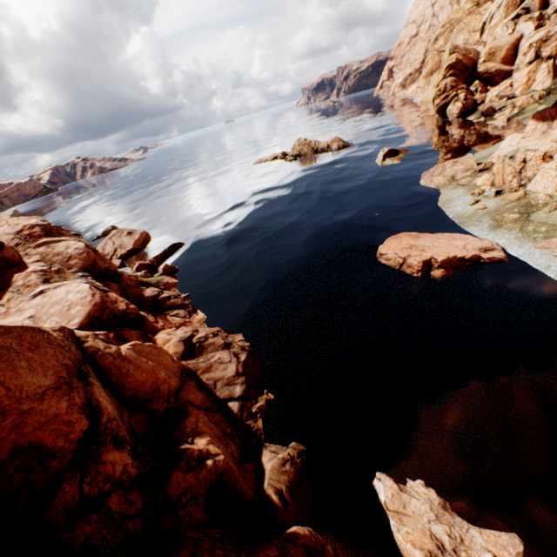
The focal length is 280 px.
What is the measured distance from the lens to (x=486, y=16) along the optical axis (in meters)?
46.8

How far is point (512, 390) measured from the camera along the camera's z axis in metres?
7.77

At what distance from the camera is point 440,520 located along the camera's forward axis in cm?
584

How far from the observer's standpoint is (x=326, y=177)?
3070 cm

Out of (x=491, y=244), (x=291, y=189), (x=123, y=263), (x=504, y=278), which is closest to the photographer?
(x=504, y=278)

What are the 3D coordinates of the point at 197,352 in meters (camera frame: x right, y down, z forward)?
(-3.01, 2.75, 10.40)

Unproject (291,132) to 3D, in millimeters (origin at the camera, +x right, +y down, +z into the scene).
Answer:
(3708, -40076, 76562)

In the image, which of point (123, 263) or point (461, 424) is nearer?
point (461, 424)

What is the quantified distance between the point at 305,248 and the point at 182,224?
17.0 metres

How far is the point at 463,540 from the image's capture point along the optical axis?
555 centimetres

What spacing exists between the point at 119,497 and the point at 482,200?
2014 centimetres

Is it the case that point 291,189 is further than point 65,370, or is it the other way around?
point 291,189

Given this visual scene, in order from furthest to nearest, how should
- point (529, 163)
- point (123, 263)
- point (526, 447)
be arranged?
1. point (123, 263)
2. point (529, 163)
3. point (526, 447)

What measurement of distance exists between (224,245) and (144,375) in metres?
15.7

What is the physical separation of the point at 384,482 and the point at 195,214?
3037cm

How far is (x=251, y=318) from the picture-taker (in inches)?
530

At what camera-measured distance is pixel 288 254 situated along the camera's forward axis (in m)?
17.9

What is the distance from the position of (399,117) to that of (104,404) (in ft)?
203

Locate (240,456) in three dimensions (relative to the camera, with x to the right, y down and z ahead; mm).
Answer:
(-1025, 4820, 7543)

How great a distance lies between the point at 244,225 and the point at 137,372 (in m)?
18.9

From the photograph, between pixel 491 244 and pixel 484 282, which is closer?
pixel 484 282

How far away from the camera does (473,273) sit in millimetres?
12016

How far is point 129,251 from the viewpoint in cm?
2431
